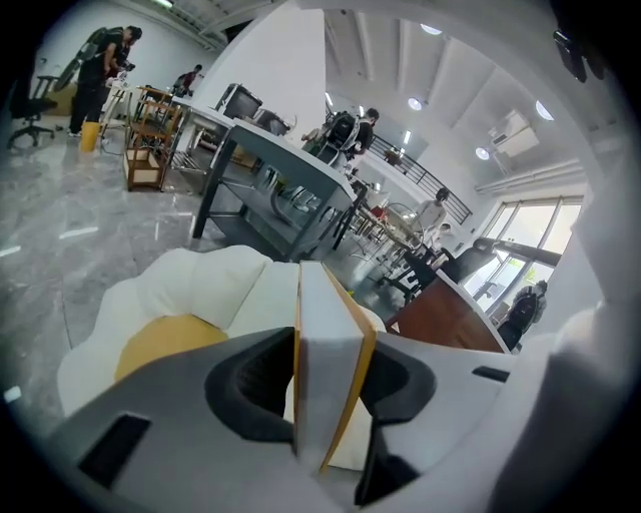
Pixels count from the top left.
Report the point-to-point distance between the seat seen at [201, 292] and the book seen at [331, 371].
A: 11.5 centimeters B: 28.6 centimeters C: 18.1 centimeters D: 45.1 centimeters

D: 45.1 centimeters

Okay, the spot at [392, 123] versus the seat seen at [201, 292]: which one's closer to the camera?
A: the spot at [392, 123] B: the seat seen at [201, 292]

B: the seat seen at [201, 292]

For my depth test, please say which of the spot at [351, 284] and the book seen at [331, 371] is the farther object.
A: the book seen at [331, 371] B: the spot at [351, 284]

B: the spot at [351, 284]

camera to the spot at [190, 308] distance pls
A: 16.1 centimeters B: 33.7 centimeters

B: 33.7 centimeters

If you stretched a string from the spot at [351, 284] straight to the spot at [264, 120], how long would it be?
A: 275.3 centimeters B: 590.3 centimeters

A: 275.3 centimeters

What's the z-distance of the spot at [443, 177] from the camera?
A: 49.4 centimeters B: 215.6 centimeters C: 450.6 centimeters D: 103.2 centimeters

C: 450.6 centimeters

Would you say the spot at [264, 120] sits under 370 centimeters away from the camera?
A: Yes B: No

A: Yes

Identify the one closer to the camera: the spot at [219, 136] or the spot at [415, 202].
A: the spot at [415, 202] B: the spot at [219, 136]

B: the spot at [219, 136]

